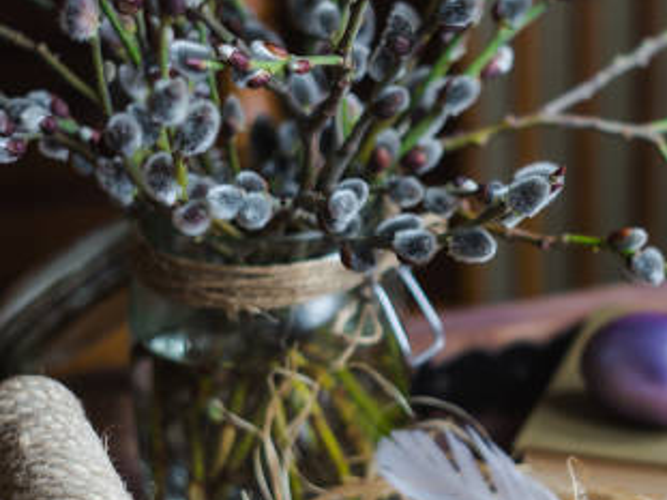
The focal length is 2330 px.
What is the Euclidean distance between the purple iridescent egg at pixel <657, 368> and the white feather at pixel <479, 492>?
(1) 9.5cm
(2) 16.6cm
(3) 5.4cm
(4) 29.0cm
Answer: 1
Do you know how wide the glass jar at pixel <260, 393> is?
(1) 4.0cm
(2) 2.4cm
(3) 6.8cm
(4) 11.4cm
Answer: 4
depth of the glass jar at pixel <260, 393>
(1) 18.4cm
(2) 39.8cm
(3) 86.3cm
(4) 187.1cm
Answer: 3
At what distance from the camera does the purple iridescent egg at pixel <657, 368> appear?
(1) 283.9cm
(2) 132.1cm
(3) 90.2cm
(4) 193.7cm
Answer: 3
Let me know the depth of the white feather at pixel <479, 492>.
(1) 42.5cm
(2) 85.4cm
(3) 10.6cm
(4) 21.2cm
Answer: 2
